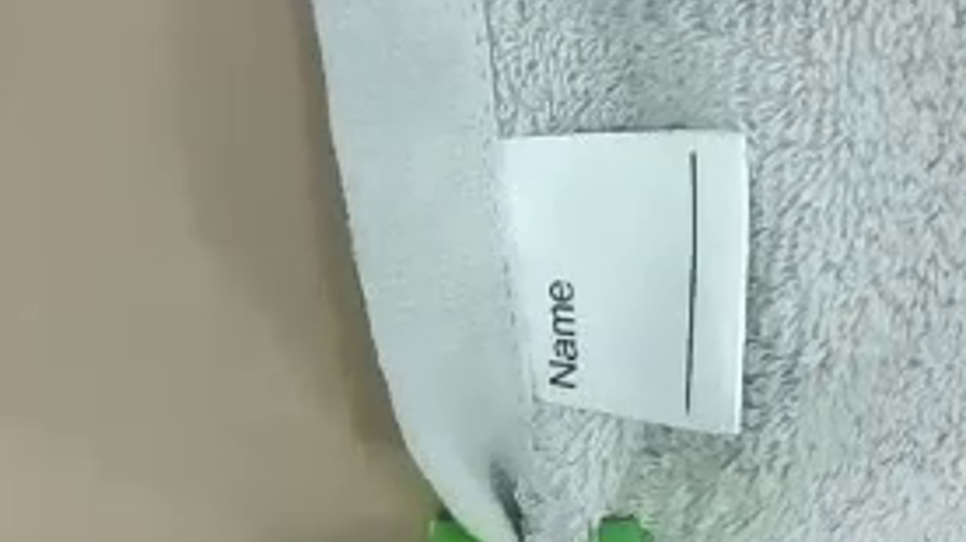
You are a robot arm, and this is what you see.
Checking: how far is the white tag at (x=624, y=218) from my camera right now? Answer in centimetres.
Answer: 13.9 centimetres from the camera.
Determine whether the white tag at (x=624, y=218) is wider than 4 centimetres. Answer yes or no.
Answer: No
